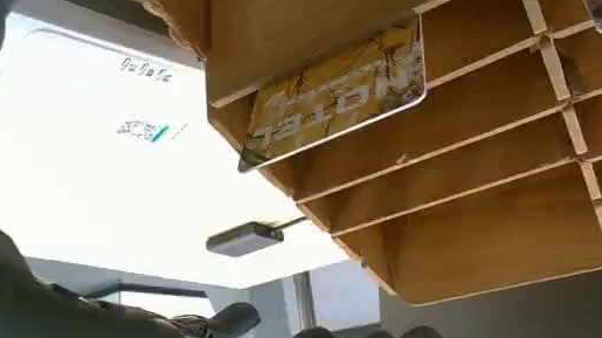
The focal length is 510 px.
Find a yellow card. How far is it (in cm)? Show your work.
Pixel: (339, 102)
Endpoints: (248, 134), (423, 57)
Size in the image = √((423 − 248)² + (134 − 57)²) = 191 px
Physical size ≈ 5.4 cm
Distance from the camera = focal length × physical size ÷ size in the image = 510 × 5.4 ÷ 191 = 14.4 cm
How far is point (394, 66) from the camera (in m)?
0.129
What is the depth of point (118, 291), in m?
3.421
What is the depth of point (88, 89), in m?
0.236
